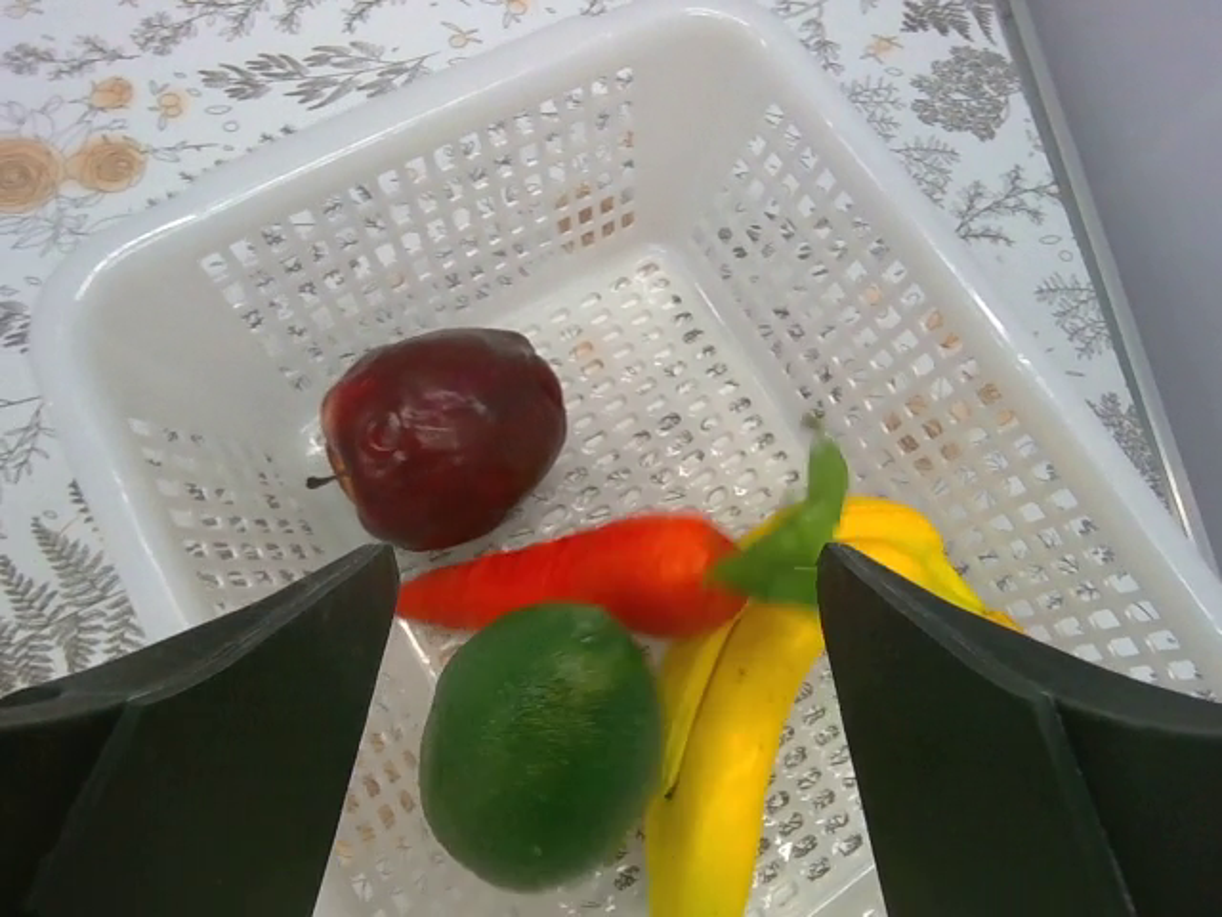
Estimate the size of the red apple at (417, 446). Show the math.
Real size ≈ 8.0 cm
Endpoints: (337, 471), (563, 401)
Apparent size = sqrt((563 - 337)^2 + (471 - 401)^2) = 237 px
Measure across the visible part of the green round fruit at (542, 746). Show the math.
Real size ≈ 6.6 cm
Endpoints: (422, 746), (659, 746)
Apparent size = 659 - 422 = 237 px
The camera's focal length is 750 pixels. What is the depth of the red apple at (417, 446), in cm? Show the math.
Distance from the camera = focal length * real size / apparent size = 750 * 8.0 / 237 = 25.3 cm
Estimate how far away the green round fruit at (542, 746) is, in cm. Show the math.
Distance from the camera = focal length * real size / apparent size = 750 * 6.6 / 237 = 20.9 cm
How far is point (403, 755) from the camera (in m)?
0.263
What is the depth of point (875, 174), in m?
0.254
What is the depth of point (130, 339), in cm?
22.4
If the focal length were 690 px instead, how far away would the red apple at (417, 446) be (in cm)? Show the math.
Distance from the camera = focal length * real size / apparent size = 690 * 8.0 / 237 = 23.3 cm
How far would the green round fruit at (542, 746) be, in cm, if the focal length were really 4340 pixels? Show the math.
Distance from the camera = focal length * real size / apparent size = 4340 * 6.6 / 237 = 120.9 cm
